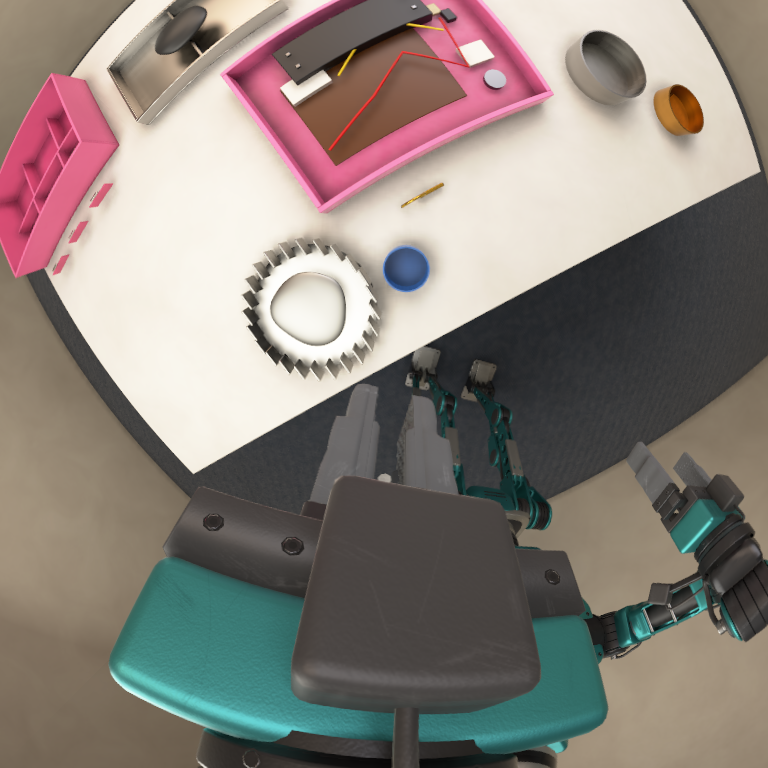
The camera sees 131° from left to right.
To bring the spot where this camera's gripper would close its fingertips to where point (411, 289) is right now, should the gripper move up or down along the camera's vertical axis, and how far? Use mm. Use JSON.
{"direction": "up", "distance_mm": 199}

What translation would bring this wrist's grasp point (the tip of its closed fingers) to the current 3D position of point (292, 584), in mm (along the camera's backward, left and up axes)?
(104, 19, -23)

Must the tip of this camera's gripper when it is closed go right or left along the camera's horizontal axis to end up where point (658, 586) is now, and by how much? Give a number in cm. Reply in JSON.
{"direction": "right", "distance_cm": 28.5}

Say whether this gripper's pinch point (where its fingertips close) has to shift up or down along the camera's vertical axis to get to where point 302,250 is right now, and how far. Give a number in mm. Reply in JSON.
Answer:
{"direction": "up", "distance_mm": 272}

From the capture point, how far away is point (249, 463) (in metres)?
1.897

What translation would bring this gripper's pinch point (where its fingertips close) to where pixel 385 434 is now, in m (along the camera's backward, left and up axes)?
(-1.577, -0.006, -0.247)

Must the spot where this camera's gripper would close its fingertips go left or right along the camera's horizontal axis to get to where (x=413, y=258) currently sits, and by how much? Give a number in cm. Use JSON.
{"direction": "right", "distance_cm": 5.7}

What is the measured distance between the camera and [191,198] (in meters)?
0.591

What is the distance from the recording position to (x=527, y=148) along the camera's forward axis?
52.0 centimetres

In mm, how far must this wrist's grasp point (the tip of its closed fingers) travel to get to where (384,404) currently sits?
1495

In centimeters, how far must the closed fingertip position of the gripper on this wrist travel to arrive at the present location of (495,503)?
10.4

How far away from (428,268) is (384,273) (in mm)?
85

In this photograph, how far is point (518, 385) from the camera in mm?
1564

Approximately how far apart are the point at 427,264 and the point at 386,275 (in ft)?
0.282

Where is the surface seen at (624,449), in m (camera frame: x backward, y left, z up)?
(-1.729, -1.525, -0.415)

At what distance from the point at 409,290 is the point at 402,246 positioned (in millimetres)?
87

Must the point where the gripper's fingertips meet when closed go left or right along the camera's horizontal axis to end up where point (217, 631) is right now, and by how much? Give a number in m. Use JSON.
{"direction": "left", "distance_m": 0.030}

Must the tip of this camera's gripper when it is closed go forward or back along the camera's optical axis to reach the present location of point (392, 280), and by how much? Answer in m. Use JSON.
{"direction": "forward", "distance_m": 0.511}

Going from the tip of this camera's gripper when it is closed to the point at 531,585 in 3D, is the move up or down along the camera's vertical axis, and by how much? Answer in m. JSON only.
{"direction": "down", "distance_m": 0.031}

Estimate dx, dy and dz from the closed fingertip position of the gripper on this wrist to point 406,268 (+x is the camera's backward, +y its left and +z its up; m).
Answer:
(-0.498, -0.043, 0.249)
